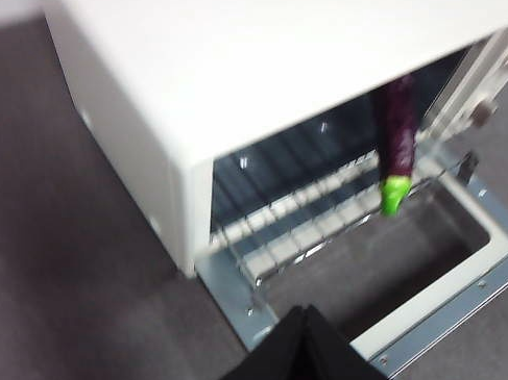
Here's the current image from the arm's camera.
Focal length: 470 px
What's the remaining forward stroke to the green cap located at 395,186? 27.4 cm
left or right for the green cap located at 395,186 right
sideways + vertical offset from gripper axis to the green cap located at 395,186 7.6 cm to the right, then 3.5 cm down
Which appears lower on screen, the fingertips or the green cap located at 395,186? the fingertips
